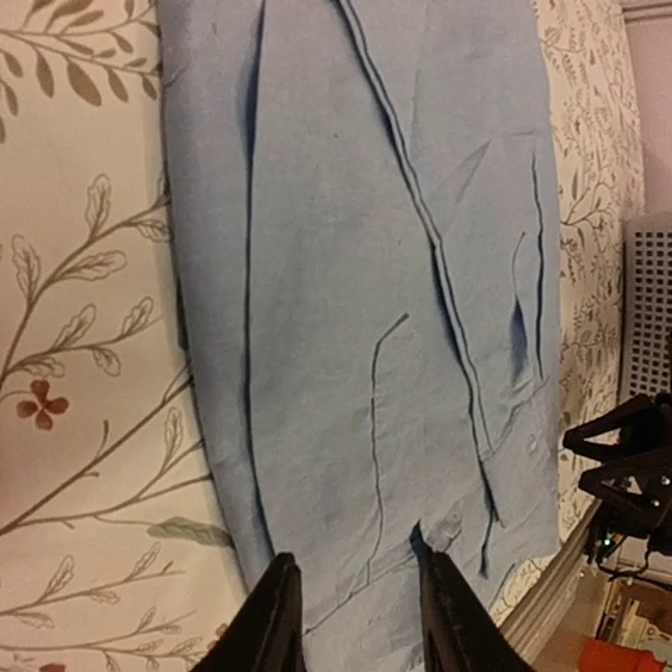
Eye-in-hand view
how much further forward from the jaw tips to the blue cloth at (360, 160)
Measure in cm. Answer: 10.3 centimetres
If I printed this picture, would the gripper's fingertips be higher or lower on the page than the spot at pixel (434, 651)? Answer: higher
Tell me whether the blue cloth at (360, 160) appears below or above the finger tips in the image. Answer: above
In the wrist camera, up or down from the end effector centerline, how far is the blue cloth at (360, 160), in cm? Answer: 7.2 centimetres up
